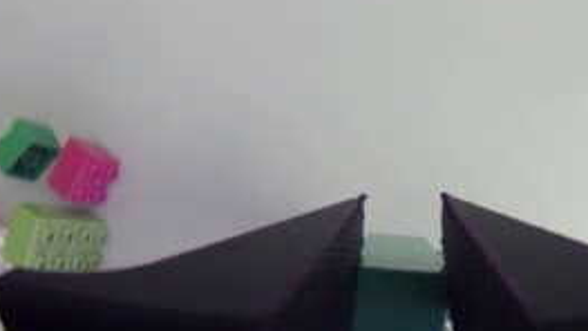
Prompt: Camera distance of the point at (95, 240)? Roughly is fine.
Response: approximately 27 centimeters

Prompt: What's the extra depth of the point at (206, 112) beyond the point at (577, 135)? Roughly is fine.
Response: approximately 5 centimeters

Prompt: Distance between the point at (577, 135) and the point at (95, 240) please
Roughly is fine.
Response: approximately 26 centimeters

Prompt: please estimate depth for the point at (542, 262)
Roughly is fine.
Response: approximately 7 centimeters

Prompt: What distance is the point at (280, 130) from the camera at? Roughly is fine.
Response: approximately 27 centimeters

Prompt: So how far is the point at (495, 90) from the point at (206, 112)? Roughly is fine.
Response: approximately 15 centimeters

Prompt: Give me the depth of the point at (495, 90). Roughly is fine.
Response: approximately 24 centimeters

